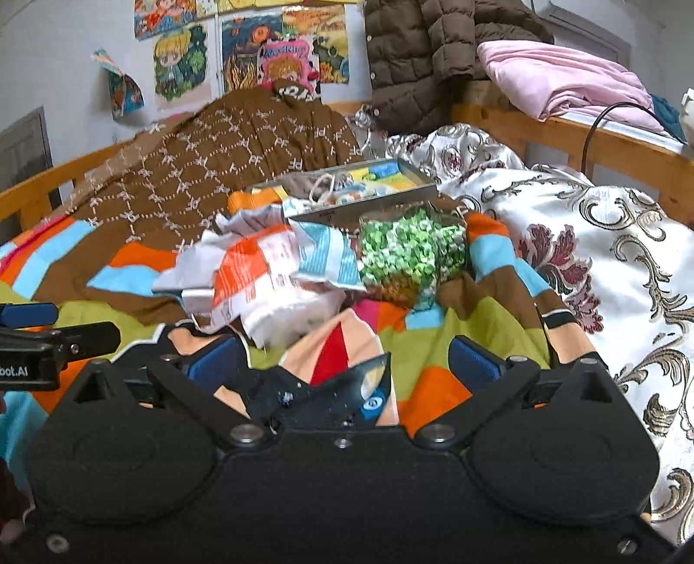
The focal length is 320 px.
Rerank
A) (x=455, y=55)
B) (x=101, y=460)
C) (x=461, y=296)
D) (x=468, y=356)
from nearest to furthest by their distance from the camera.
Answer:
(x=101, y=460) < (x=468, y=356) < (x=461, y=296) < (x=455, y=55)

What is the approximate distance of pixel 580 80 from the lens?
0.38 metres

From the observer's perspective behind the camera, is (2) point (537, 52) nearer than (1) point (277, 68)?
Yes

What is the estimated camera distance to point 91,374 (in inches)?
2.84

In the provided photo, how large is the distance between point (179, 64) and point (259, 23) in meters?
0.38

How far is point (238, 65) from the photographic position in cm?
104.2

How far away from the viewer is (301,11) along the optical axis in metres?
0.98

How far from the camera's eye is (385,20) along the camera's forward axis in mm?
750

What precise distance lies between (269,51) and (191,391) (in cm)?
142.6

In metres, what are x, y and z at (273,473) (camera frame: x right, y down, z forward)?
(-0.014, 0.032, 0.048)

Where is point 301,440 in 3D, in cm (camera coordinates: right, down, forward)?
(-1.1, 3.1, 5.9)

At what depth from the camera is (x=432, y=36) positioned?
675 mm

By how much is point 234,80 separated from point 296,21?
375 millimetres

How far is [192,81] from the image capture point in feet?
3.35

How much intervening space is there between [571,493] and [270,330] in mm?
279

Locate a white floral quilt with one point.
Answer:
(607,243)

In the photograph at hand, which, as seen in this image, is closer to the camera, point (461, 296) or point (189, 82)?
point (461, 296)

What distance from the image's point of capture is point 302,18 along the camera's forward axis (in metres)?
1.00
